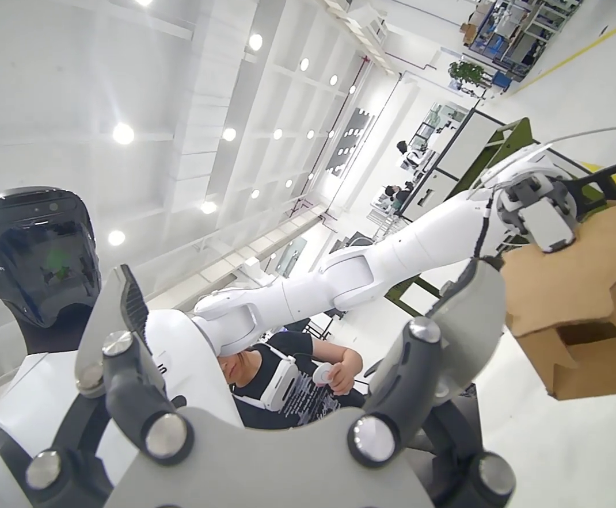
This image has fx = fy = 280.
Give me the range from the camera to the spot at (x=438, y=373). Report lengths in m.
The spot at (x=438, y=373) sits about 0.07 meters away.
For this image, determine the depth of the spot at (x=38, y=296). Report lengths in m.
0.36 meters or so.
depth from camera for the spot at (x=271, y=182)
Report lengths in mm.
The spot at (x=271, y=182) sits about 6340 millimeters away.
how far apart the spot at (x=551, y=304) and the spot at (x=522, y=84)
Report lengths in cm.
582 centimeters
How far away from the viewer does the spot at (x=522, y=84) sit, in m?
4.23 meters or so.
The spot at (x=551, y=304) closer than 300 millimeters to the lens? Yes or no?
Yes.
